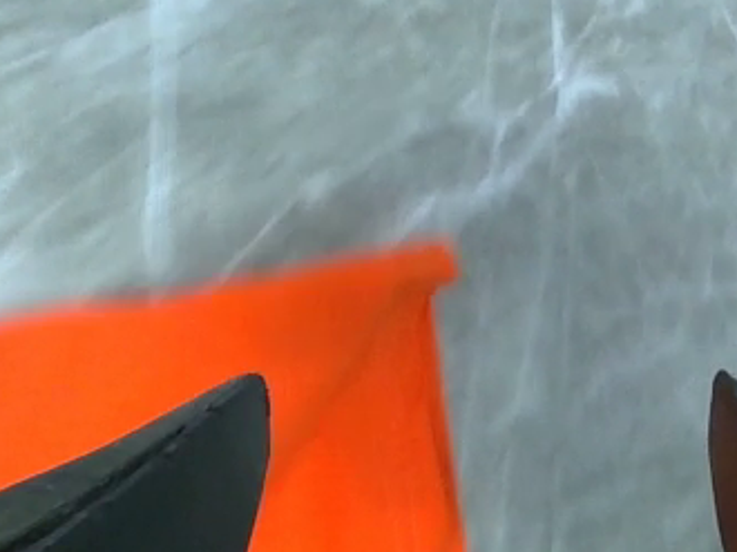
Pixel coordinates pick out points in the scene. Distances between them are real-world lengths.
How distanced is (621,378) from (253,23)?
15.6 centimetres

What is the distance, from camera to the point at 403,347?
0.854ft

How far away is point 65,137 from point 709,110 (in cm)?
19.7

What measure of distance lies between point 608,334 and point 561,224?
0.039m

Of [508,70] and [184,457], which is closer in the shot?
[184,457]

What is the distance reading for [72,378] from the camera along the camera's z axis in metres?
0.238

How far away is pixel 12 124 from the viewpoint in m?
0.234

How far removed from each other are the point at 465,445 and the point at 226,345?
77mm

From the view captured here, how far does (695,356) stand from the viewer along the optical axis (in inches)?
11.27

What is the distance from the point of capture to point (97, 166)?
0.784 ft

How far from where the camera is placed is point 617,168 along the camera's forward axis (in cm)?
27.7

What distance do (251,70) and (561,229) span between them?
0.103m

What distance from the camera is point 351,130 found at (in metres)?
0.255

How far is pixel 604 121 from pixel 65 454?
0.183 meters

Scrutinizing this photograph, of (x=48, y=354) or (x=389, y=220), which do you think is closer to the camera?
(x=48, y=354)

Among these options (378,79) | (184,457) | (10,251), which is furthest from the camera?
(378,79)

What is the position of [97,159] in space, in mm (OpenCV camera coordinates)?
(-68, -30, 239)

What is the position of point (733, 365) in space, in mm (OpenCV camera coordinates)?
(127, 31, 291)

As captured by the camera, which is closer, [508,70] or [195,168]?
[195,168]

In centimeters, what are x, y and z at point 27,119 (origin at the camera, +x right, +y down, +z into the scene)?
(-8.3, -3.9, 23.5)

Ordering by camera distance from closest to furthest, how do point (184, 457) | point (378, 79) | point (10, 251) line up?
point (184, 457), point (10, 251), point (378, 79)

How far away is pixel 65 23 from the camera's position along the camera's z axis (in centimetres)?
23.6

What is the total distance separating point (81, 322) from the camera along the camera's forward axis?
239 millimetres
